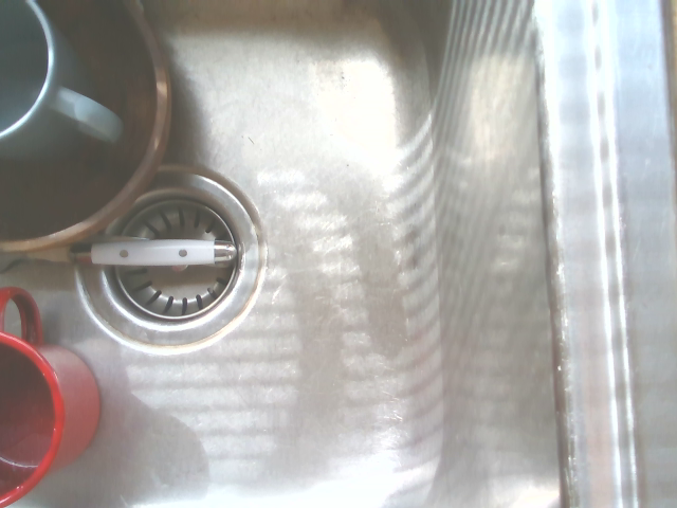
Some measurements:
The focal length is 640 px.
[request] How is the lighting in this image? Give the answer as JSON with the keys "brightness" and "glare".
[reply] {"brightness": "bright", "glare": true}
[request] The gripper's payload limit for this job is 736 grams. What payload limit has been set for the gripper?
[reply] The payload limit is 736 grams.
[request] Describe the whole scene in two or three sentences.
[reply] A camera looks down into a stainless steel sink, with dishes gathered along the left side and the rest of the basin mostly empty. A grey mug sits in a round brown vessel at the upper left, and a red mug is at the lower left. A utensil with a white handle rests over the round drain, and bands of light and shadow fall across the metal.
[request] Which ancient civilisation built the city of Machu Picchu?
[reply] The Inca
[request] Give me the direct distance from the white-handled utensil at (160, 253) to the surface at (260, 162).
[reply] The distance is about 8.8 cm.
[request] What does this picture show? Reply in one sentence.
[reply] It shows the inside of a metal sink with a red mug, a grey mug inside a round brown vessel, and a white-handled utensil lying across the drain.
